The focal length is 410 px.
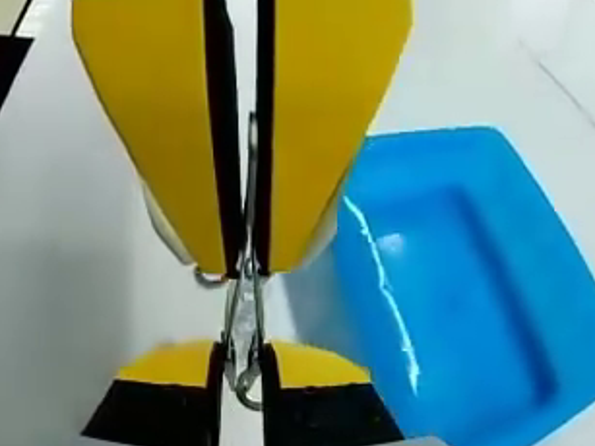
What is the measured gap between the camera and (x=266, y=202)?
63mm

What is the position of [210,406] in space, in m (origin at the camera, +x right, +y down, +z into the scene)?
(-0.017, 0.039, 0.078)

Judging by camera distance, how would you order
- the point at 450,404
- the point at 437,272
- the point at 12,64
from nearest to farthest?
the point at 450,404 → the point at 437,272 → the point at 12,64

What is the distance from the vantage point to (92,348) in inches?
6.99

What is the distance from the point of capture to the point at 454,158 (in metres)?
0.238

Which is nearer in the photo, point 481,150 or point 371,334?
point 371,334

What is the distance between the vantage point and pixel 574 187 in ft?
0.947

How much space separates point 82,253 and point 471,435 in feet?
0.741

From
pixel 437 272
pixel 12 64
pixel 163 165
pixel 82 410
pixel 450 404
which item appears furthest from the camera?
pixel 12 64

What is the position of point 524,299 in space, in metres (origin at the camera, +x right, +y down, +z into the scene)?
(0.134, 0.049, 0.214)

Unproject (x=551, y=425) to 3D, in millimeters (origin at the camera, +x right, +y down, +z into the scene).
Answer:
(104, 86, 129)

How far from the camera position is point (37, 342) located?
0.565ft

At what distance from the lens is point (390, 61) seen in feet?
0.178

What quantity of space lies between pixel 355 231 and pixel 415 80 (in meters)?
0.225

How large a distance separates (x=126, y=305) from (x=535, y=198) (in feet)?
0.744

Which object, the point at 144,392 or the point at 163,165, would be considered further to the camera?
the point at 144,392

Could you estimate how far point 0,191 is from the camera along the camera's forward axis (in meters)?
0.220

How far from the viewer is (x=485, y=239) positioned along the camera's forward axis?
9.50 inches

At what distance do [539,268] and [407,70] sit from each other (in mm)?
228

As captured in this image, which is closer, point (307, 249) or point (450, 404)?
point (307, 249)

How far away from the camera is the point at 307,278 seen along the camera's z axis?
0.219 metres

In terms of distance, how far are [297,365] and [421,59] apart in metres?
0.360

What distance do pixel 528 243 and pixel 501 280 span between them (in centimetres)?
2.8
